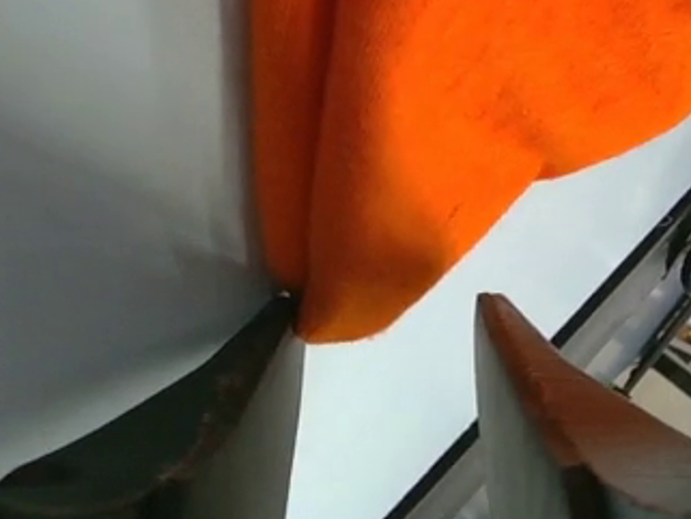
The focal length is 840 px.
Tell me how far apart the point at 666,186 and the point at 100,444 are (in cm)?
35.9

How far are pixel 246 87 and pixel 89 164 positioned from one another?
0.021 meters

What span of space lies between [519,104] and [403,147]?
28 mm

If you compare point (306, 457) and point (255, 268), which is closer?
point (255, 268)

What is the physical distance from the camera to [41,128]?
0.257 ft

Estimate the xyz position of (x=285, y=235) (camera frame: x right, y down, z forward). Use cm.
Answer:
(-0.9, -0.4, 12.0)

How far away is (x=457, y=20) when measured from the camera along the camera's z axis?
0.333ft

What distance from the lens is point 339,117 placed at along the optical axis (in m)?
0.102

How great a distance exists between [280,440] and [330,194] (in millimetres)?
36

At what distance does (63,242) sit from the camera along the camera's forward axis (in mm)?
92

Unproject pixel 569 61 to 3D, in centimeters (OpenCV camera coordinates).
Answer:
(3.5, -3.2, 12.9)

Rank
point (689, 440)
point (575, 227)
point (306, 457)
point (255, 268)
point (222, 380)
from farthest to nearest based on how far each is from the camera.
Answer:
point (575, 227) > point (306, 457) > point (255, 268) > point (222, 380) > point (689, 440)

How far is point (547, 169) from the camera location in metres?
0.156

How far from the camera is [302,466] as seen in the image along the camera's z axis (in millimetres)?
223

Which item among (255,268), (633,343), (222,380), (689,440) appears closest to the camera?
(689,440)

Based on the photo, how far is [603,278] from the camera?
0.420m

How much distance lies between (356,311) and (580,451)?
63 mm

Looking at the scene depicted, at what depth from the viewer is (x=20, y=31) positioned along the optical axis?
6.9 centimetres

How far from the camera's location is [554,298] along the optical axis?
0.347m

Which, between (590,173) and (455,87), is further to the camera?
(590,173)

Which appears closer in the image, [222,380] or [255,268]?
[222,380]

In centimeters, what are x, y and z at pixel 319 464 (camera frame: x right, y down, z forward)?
(-0.7, 5.6, 23.6)
